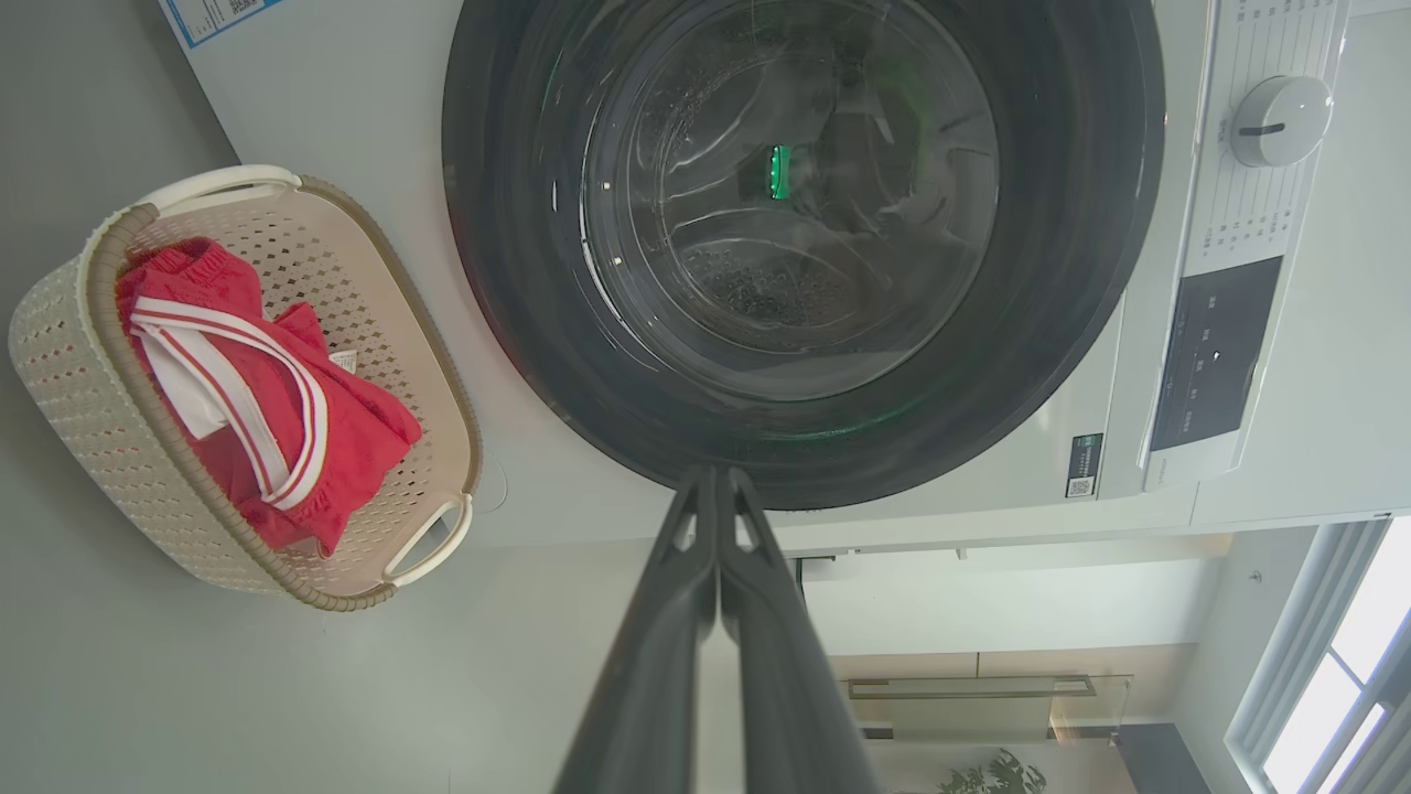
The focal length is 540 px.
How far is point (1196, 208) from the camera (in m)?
0.38
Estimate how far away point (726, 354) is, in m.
0.48
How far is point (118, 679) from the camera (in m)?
0.34
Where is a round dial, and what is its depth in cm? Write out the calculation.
Pixel: (1279, 105)
Endpoints: (1281, 75), (1281, 167)
Span in the image = 167 − 75 = 92 px
Real span ≈ 5.9 cm
Depth = focal length × real span ÷ span in the image = 540 × 5.9 ÷ 92 = 34.6 cm
